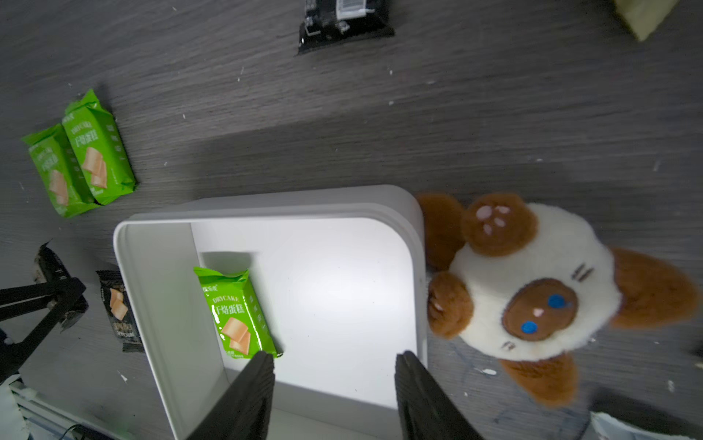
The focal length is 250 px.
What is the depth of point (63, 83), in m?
0.229
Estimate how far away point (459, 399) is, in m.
0.168
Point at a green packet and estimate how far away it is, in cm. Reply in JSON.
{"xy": [230, 297], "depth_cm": 18.6}
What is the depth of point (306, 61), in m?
0.148
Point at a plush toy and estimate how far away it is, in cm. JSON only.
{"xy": [531, 285], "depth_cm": 10.3}
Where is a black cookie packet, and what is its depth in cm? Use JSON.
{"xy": [113, 292], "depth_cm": 24.2}
